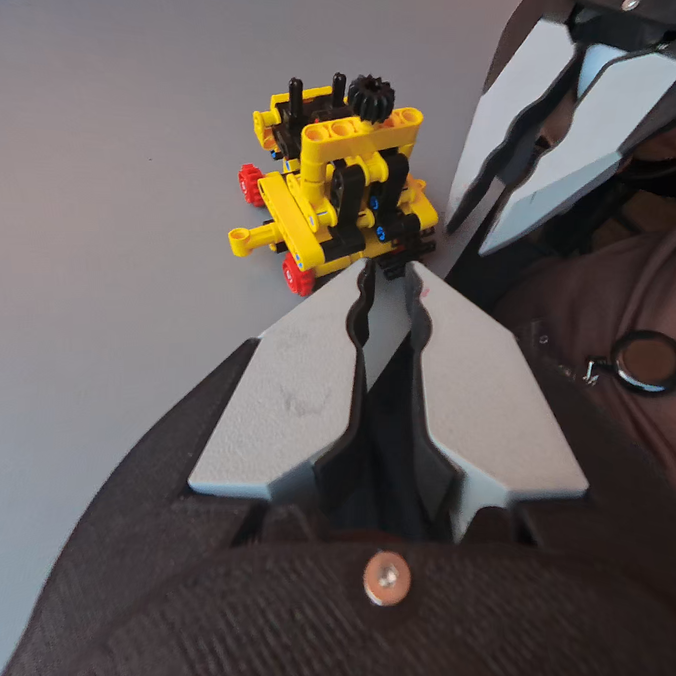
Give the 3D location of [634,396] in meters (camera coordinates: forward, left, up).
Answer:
(0.180, -0.147, -0.028)

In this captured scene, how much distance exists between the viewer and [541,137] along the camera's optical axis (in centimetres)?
20.2

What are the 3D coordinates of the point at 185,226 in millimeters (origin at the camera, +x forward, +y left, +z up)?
(172, 62, 48)

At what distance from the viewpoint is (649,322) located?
189mm

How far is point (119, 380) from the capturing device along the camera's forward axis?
0.475 feet

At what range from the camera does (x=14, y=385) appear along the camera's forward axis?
140 mm

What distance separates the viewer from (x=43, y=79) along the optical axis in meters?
0.192

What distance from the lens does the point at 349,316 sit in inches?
4.05

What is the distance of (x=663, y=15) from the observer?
12.6 cm

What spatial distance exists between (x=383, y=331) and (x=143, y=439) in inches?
4.09

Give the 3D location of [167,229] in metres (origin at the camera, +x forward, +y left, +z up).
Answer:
(0.170, 0.068, 0.046)

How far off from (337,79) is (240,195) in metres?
0.071

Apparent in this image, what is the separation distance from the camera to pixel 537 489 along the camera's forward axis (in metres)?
0.062

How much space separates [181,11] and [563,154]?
234mm

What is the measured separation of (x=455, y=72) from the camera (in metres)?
0.255

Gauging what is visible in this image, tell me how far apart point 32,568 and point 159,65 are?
0.220m

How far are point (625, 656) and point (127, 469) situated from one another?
0.074 metres

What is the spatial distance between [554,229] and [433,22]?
11.22 inches
